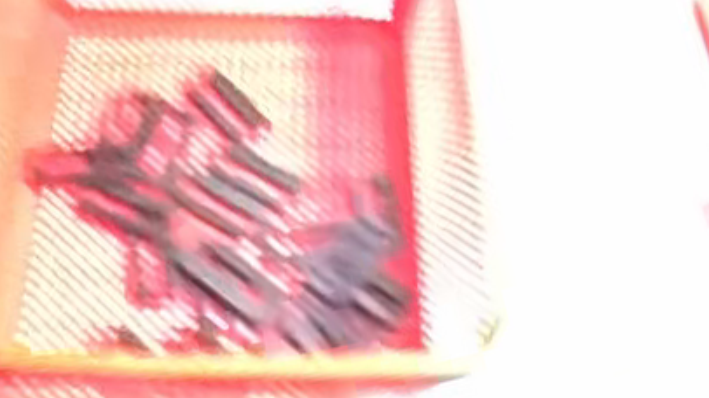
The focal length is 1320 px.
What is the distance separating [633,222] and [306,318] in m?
0.190

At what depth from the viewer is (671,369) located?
696mm

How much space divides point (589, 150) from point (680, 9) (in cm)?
16.4

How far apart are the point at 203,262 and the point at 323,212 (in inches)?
2.97

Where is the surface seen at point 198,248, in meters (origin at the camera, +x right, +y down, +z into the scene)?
(-0.084, 0.027, 0.712)

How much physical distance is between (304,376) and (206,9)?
14.03 inches

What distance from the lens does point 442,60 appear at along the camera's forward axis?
74.5 cm

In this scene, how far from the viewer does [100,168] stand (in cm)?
73.4

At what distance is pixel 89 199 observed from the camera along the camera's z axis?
726 mm

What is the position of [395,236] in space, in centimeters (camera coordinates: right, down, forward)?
(2.2, 2.0, 72.6)

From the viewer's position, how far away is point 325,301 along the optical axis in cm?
69.7

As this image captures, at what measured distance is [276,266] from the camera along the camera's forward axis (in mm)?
716

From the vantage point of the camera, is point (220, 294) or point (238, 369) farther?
point (220, 294)

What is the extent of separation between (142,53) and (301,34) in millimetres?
99

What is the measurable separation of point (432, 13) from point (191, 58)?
154 mm

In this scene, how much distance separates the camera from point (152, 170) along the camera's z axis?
744 mm

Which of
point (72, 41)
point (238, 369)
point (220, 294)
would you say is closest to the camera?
point (238, 369)

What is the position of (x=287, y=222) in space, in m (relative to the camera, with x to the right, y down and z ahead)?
(-0.037, 0.013, 0.734)

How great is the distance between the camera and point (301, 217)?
2.417 feet

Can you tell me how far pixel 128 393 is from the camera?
0.646 meters

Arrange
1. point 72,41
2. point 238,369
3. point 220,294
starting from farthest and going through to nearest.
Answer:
1. point 72,41
2. point 220,294
3. point 238,369

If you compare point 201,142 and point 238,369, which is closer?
point 238,369
